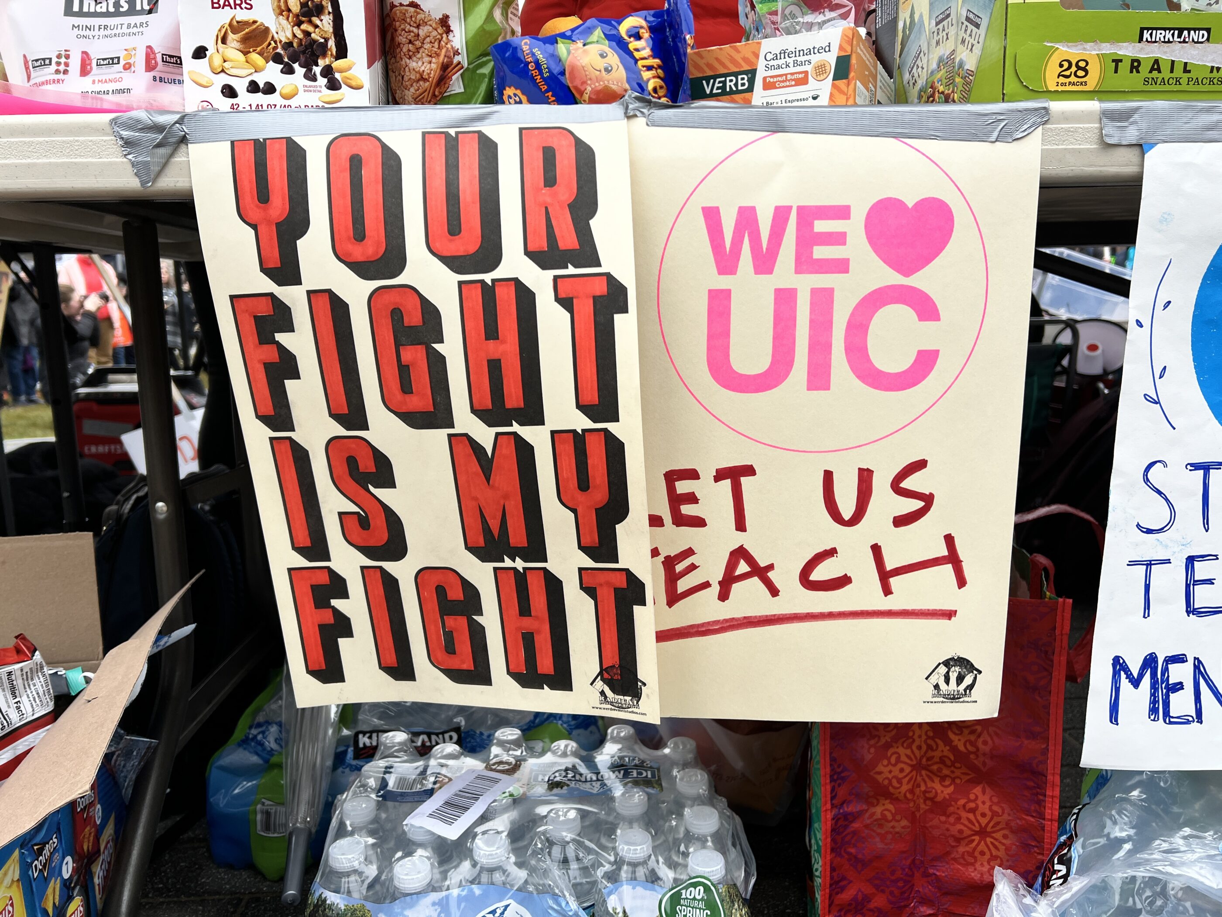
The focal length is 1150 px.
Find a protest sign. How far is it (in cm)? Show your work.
Position in the image: (440, 402)
Endpoints: (367, 114), (509, 705)
Apparent size = √((509 − 367)² + (705 − 114)²) = 608 px
Actual size ≈ 42.1 cm
Distance from the camera = focal length × actual size ÷ apparent size = 1150 × 42.1 ÷ 608 = 79.6 cm
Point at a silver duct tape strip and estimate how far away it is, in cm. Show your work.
Position in the image: (304, 122)
Endpoints: (114, 133), (623, 108)
Apparent size = √((623 − 114)² + (133 − 108)²) = 510 px
Actual size ≈ 34.8 cm
Distance from the camera = focal length × actual size ÷ apparent size = 1150 × 34.8 ÷ 510 = 78.5 cm
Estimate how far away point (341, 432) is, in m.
0.81
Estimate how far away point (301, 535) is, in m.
0.83
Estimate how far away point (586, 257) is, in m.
0.76
